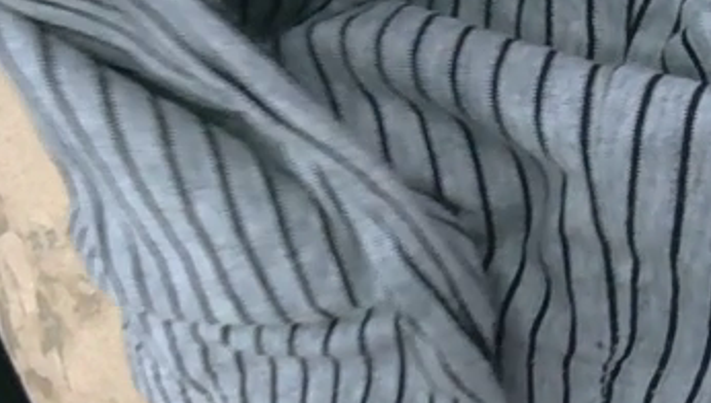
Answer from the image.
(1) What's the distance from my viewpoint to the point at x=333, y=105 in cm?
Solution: 15.0 cm.
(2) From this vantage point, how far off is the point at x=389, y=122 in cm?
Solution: 14.8 cm.
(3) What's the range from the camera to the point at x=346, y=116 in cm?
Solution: 15.0 cm.
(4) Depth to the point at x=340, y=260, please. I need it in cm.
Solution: 14.6 cm.
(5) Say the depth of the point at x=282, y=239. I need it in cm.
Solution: 14.5 cm.
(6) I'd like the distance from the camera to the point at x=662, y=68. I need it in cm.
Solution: 13.2 cm.
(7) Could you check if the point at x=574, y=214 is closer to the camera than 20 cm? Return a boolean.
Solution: True
